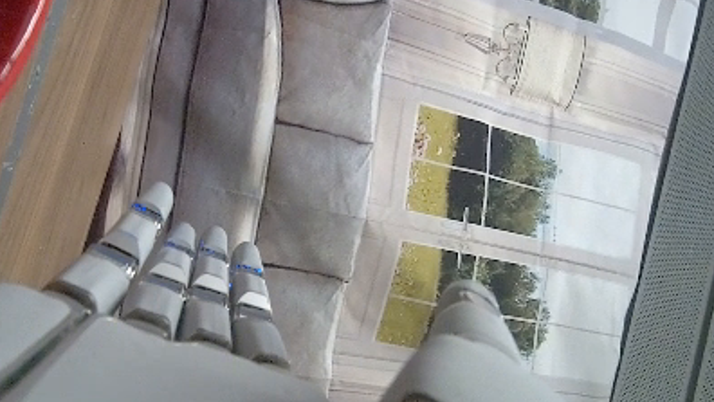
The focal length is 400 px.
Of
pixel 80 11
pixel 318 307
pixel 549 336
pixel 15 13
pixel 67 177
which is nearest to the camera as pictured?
pixel 15 13

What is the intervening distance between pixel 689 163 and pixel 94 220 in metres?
1.790

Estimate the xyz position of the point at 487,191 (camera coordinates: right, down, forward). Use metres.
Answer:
(0.197, -0.008, 0.693)

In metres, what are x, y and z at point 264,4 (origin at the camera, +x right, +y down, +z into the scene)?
(-0.133, -0.249, 0.576)

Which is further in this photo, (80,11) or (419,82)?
(419,82)

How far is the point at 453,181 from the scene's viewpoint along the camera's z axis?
2.206 feet

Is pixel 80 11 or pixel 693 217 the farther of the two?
pixel 693 217

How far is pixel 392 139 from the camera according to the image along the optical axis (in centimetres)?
64.0

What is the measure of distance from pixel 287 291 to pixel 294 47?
32.6 centimetres

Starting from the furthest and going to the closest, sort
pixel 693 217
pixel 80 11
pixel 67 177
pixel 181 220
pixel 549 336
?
pixel 693 217 > pixel 549 336 > pixel 181 220 > pixel 67 177 > pixel 80 11

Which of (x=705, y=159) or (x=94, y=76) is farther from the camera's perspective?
(x=705, y=159)

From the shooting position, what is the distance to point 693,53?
5.612 ft

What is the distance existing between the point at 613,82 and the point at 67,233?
0.883m

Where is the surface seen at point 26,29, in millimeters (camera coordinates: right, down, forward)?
(-86, -42, 96)

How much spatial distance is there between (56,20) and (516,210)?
0.652 meters

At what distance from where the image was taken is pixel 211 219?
0.557 m

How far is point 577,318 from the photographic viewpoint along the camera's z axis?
0.743 metres

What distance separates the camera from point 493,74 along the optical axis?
2.387ft

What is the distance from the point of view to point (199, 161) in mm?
554

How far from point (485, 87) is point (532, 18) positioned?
0.133 meters

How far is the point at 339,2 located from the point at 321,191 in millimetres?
253

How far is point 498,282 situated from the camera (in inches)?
26.99

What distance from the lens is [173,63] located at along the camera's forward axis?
21.53 inches
